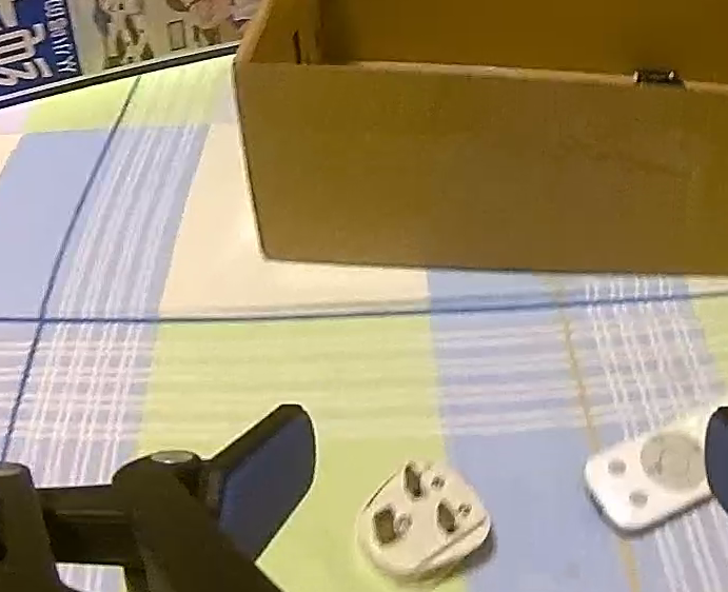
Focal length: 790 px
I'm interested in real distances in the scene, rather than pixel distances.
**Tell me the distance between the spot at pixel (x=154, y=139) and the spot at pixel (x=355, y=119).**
about 8.4 inches

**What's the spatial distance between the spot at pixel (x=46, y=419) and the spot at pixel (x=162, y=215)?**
about 5.9 inches

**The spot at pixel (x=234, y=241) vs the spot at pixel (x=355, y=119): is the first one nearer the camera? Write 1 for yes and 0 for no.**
0

